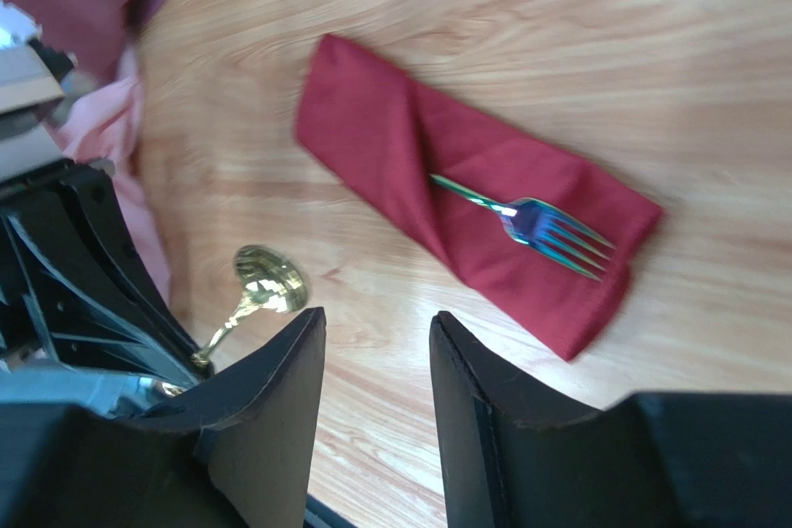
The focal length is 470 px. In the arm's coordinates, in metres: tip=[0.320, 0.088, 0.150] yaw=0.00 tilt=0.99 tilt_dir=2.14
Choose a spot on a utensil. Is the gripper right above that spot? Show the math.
Utensil: pixel (540, 226)
Going straight down, the gripper lands at: (533, 275)
Offset right in the image ≈ 0.004 m
Offset up in the image ≈ 0.026 m
Image right, in the arm's axes = (cos(yaw), sin(yaw)) = (cos(0.00), sin(0.00)) = (1.000, 0.000)
Image up, in the arm's axes = (-sin(yaw), cos(yaw)) = (0.000, 1.000)
Move = offset right × image right + offset up × image up = 0.004 × (1.000, 0.000) + 0.026 × (0.000, 1.000) = (0.004, 0.026) m
New position = tip + move = (0.320, 0.088) + (0.004, 0.026) = (0.324, 0.114) m
Distance to move = √(0.004² + 0.026²) = 0.026 m
Lined up (within 0.02 m)? 0.026 ≥ 0.02, so no
